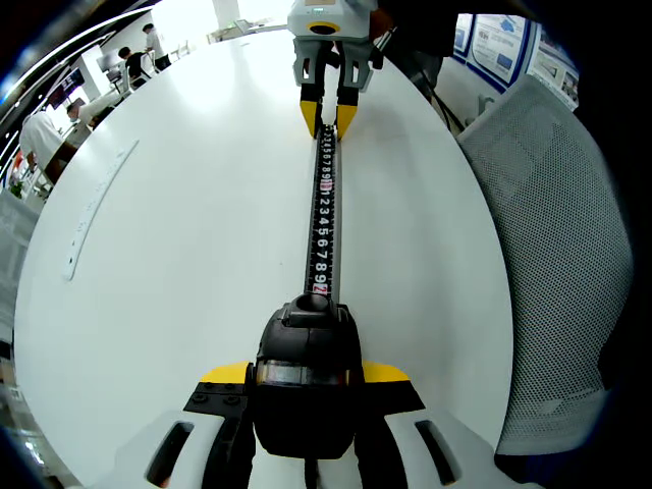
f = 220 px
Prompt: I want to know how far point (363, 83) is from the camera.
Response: 0.172 m

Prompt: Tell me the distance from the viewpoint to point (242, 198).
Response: 0.201 m

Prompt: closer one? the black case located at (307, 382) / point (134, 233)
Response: the black case located at (307, 382)

